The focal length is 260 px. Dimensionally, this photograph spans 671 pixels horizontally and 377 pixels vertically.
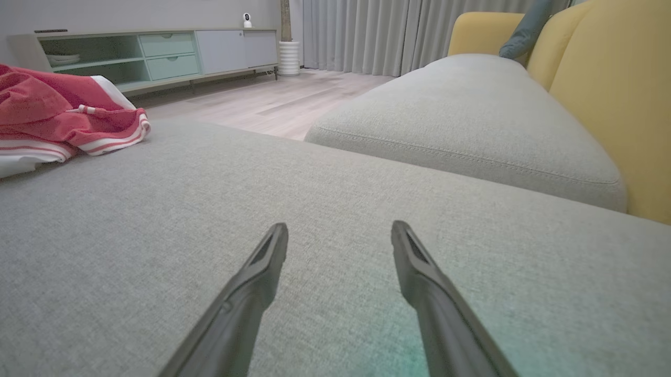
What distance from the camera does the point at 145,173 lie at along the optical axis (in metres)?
0.231

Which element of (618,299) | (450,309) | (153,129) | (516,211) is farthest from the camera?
(153,129)

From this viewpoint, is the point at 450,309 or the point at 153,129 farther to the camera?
the point at 153,129

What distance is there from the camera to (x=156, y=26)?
1.989m

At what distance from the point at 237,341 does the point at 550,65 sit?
162.1 centimetres

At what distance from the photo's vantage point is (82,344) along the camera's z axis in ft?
0.338

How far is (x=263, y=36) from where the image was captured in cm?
255.1

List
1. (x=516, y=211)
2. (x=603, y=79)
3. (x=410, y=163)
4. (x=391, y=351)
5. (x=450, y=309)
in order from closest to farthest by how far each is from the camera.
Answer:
(x=450, y=309) < (x=391, y=351) < (x=516, y=211) < (x=410, y=163) < (x=603, y=79)

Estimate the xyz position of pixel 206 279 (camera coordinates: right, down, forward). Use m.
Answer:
(-0.066, 0.036, 0.130)

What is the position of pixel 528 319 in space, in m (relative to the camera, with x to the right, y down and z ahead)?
(0.086, 0.049, 0.113)

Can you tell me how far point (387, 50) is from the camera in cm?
324.0

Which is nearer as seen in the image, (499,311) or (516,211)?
(499,311)

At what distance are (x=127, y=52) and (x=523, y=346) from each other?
2.477 meters

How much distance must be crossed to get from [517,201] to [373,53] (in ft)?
12.252

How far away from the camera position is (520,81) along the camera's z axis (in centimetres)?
88.2

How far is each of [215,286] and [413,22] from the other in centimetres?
375.1

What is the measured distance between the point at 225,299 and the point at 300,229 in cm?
9.4

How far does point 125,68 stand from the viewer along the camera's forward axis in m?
1.769

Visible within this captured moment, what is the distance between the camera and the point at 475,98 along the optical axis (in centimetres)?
57.0

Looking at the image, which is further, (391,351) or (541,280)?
(541,280)

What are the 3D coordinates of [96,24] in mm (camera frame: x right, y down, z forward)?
(-1641, -1274, 1665)

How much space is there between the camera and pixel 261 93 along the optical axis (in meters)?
2.313

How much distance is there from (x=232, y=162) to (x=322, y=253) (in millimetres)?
161
